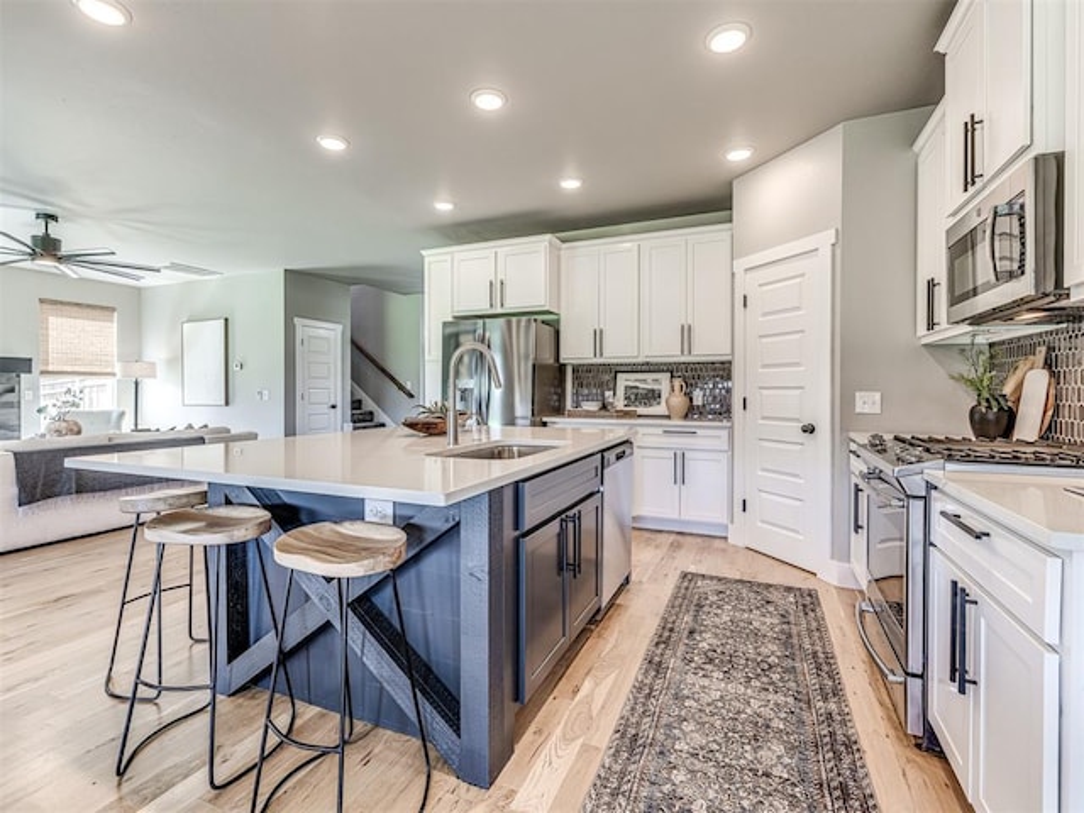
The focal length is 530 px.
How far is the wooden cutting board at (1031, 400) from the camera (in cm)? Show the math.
Opposite edges: (1040, 368), (1024, 441)
True size ≈ 31.3 cm
Apparent size = sqrt((1040 - 1024)^2 + (441 - 368)^2) = 75 px
Depth = focal length * true size / apparent size = 530 * 31.3 / 75 = 221.2 cm
